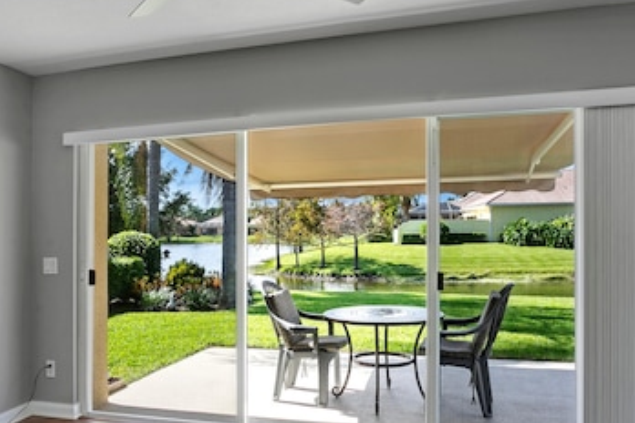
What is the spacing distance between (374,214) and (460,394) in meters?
1.33

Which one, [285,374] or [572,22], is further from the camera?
[285,374]

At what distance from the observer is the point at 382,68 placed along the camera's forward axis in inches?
147

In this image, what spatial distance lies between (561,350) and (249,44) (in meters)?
2.79

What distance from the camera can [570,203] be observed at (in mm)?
3556

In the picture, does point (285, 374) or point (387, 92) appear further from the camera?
point (285, 374)

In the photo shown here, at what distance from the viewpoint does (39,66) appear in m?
4.24

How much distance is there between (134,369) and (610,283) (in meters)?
3.36

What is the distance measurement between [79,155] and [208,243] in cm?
123

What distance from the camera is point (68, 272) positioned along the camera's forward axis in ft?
14.0

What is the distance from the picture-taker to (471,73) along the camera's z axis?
11.8ft

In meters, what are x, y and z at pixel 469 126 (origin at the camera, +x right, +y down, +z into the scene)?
(0.94, -0.52, 3.70)

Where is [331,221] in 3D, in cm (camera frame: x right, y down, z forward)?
(9, 8, 430)

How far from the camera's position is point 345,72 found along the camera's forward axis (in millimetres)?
3786

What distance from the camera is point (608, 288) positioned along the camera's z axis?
334cm

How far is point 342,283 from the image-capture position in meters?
4.43

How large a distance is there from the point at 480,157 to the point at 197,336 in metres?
2.33

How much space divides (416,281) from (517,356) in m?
0.79

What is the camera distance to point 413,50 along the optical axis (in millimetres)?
3689

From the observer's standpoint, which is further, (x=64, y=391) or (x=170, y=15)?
(x=64, y=391)

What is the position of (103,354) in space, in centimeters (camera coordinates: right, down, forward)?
(-168, 112, 436)
